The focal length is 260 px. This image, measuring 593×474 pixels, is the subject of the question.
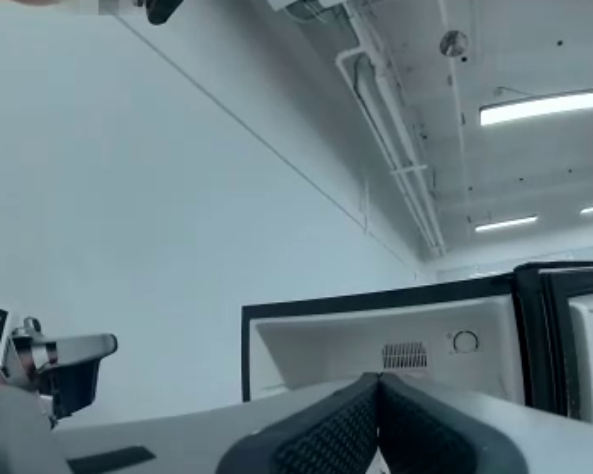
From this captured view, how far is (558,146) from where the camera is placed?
2557 millimetres

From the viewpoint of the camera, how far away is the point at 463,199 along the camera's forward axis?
450.8cm

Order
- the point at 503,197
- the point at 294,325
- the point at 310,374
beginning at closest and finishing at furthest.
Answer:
the point at 294,325
the point at 310,374
the point at 503,197

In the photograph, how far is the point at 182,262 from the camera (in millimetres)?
927

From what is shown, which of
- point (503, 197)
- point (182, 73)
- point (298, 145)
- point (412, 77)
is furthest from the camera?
point (503, 197)

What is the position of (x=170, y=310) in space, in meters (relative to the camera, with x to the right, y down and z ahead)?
(-0.426, 0.234, 0.848)

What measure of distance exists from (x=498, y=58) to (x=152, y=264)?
3336 millimetres

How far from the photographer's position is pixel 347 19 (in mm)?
1334

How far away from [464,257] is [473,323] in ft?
16.90

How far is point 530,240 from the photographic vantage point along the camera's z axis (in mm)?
3642

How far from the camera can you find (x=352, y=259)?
2.16 m

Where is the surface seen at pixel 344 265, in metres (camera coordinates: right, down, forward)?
(0.369, 0.230, 2.000)

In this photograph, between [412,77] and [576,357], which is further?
[412,77]

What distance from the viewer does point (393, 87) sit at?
71.60 inches

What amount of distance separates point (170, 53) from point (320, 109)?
1.39 m

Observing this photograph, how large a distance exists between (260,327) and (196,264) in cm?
63.7

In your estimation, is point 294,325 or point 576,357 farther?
point 294,325

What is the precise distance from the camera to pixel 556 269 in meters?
0.15

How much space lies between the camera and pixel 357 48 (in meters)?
1.42

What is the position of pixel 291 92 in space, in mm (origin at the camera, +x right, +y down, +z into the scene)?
(-77, -1014, 1726)

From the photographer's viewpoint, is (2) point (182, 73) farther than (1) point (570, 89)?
No

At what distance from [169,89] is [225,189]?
1.519ft

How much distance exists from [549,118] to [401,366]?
4.07 meters
